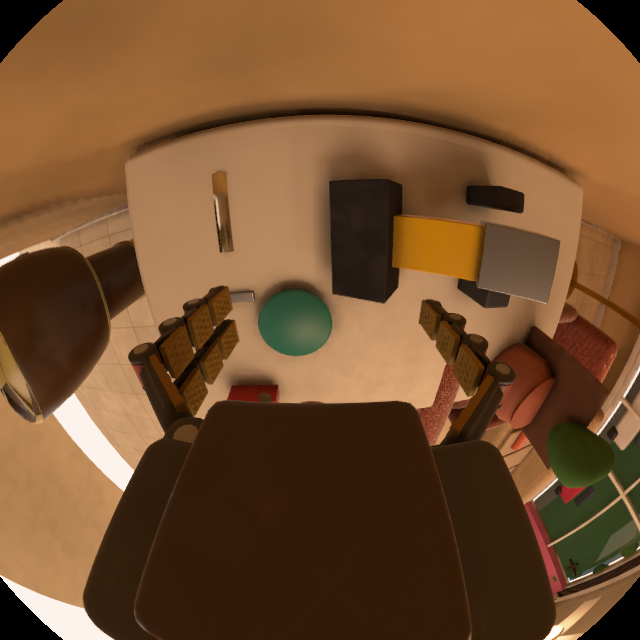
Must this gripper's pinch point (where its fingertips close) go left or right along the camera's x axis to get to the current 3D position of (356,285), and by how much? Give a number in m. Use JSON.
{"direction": "right", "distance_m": 0.045}

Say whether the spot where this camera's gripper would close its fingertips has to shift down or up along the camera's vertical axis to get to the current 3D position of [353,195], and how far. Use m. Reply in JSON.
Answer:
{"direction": "up", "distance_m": 0.148}

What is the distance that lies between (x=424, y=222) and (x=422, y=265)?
0.183ft

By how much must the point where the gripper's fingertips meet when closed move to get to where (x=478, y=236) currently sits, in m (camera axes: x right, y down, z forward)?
(0.183, -0.093, 0.071)

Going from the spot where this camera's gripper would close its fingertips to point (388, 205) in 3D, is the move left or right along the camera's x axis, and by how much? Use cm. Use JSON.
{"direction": "right", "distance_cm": 7.6}

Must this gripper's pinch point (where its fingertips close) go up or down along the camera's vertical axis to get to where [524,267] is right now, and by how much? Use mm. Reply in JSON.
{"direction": "up", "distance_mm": 55}

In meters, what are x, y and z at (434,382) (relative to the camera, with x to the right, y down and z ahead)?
(0.264, 0.144, 0.517)

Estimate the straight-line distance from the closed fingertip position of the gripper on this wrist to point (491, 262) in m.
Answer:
0.216

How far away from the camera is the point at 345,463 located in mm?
24

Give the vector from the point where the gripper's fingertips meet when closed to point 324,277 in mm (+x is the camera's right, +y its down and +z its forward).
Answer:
(3, -63, 228)

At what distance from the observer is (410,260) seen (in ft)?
0.983

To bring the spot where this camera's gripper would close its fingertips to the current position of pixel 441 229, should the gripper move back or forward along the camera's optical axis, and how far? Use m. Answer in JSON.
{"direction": "forward", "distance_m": 0.093}

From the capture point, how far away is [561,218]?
34.0 cm

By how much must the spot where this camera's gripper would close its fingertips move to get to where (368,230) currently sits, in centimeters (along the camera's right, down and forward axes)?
(5.5, -10.5, 11.9)

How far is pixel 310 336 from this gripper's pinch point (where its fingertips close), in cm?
25.4

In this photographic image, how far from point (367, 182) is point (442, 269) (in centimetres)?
14.2

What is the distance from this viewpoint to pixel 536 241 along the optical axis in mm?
193

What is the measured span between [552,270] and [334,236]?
28.4 cm

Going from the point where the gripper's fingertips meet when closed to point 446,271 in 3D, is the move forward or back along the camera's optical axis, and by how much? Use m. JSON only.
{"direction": "forward", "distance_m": 0.111}

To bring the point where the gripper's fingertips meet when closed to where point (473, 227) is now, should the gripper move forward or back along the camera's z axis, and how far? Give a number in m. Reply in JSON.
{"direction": "forward", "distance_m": 0.070}
